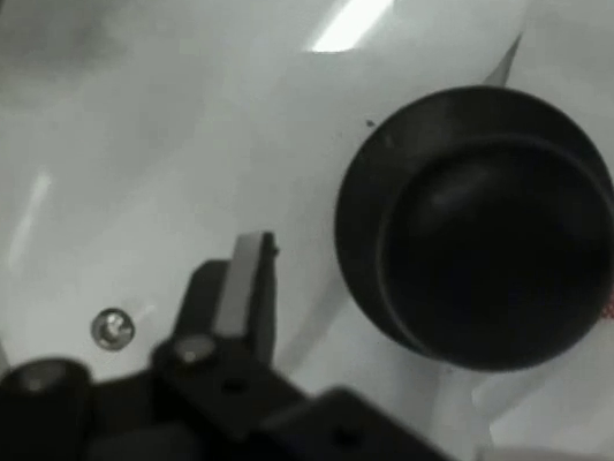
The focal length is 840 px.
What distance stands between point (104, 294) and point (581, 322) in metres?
0.12

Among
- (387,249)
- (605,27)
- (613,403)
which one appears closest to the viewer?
(387,249)

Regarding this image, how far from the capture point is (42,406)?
4.13 inches

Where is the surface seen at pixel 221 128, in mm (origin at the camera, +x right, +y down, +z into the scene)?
(-21, -25, 209)

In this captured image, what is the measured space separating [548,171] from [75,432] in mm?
97

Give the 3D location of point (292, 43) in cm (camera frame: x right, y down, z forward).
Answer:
(-0.4, -4.6, 20.5)

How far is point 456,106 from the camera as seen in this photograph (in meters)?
0.17

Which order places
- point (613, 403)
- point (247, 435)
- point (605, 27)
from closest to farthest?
1. point (247, 435)
2. point (605, 27)
3. point (613, 403)

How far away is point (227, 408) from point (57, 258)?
0.404 feet

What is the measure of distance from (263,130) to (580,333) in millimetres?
91

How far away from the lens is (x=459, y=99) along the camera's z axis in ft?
0.58

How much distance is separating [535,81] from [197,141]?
0.09 metres

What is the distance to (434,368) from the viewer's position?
22.2 cm

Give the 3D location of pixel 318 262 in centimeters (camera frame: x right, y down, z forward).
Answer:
(0.3, 0.8, 21.7)

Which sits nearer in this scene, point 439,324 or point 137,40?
point 439,324

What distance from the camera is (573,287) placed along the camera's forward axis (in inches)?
6.26

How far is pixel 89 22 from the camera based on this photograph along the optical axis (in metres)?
0.20

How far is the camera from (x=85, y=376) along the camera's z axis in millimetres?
112

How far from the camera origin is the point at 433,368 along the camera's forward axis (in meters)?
0.22

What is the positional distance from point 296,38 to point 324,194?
3.9cm

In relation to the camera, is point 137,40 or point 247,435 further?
point 137,40

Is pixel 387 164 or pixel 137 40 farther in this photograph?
pixel 137 40

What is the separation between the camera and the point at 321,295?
21.9cm
